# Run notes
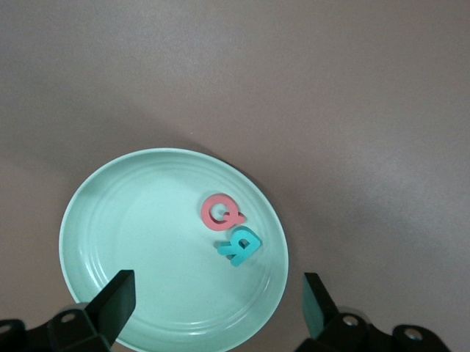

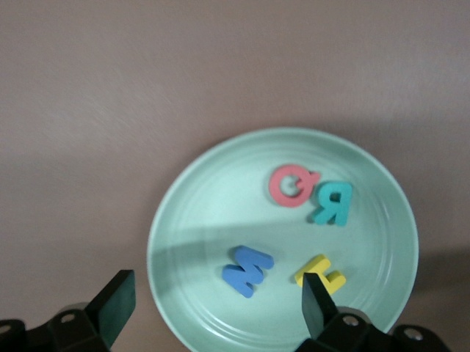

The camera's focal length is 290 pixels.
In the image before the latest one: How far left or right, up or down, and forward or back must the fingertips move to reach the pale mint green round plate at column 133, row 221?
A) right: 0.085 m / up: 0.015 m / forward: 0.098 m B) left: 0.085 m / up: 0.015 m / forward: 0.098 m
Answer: B)
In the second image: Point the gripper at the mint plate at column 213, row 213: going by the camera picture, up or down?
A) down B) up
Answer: B)
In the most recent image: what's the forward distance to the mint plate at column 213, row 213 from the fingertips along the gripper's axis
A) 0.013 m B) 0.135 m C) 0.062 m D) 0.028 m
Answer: C)
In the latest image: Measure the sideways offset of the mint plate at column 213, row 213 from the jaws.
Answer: left: 0.009 m
